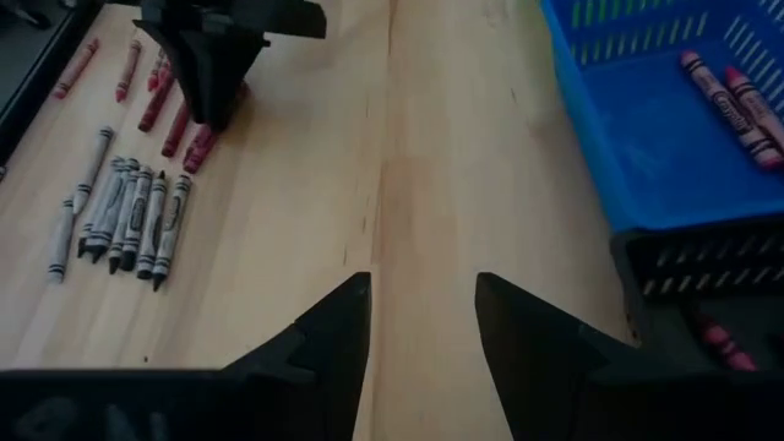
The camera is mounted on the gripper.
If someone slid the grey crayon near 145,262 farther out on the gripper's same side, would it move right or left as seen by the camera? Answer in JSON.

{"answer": "left"}

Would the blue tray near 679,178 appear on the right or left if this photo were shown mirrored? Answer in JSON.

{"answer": "left"}

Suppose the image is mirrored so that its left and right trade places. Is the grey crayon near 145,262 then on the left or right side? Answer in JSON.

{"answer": "right"}

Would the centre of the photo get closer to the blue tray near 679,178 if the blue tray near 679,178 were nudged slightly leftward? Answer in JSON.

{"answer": "yes"}

